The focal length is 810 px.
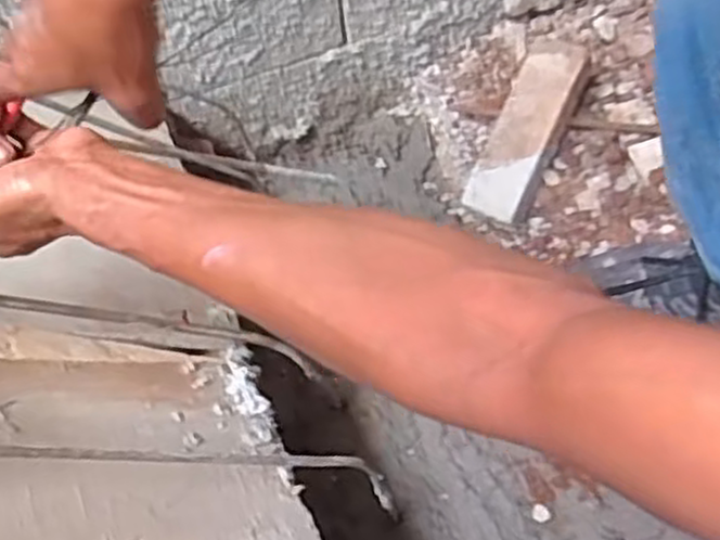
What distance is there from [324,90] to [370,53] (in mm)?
71

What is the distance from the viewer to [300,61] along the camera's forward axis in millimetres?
939

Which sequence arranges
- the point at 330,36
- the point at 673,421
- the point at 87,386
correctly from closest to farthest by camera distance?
1. the point at 673,421
2. the point at 87,386
3. the point at 330,36

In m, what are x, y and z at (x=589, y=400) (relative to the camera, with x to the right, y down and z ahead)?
(0.083, 0.047, 0.295)

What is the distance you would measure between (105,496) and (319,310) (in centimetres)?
23.3

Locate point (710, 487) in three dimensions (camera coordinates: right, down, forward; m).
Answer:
(0.114, 0.071, 0.264)

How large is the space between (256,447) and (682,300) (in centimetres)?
37.7

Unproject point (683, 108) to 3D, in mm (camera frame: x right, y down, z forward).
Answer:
(215, -107, 539)

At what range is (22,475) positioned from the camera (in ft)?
1.636

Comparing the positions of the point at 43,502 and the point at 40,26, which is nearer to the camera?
the point at 40,26

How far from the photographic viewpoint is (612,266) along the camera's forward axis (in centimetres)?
76.1

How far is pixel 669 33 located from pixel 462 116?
47.3 cm

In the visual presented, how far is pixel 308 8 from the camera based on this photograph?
35.01 inches

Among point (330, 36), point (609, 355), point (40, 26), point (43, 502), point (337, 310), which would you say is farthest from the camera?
point (330, 36)

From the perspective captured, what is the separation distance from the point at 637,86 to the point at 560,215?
184 millimetres

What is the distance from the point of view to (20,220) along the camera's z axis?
467 mm

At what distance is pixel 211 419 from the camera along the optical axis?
612mm

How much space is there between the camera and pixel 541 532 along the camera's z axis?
2.406 feet

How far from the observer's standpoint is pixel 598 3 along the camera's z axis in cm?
98.1

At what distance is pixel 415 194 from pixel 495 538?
423 millimetres

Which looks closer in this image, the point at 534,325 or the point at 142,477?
the point at 534,325

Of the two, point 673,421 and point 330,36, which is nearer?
point 673,421

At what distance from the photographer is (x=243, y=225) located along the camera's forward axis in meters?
0.423
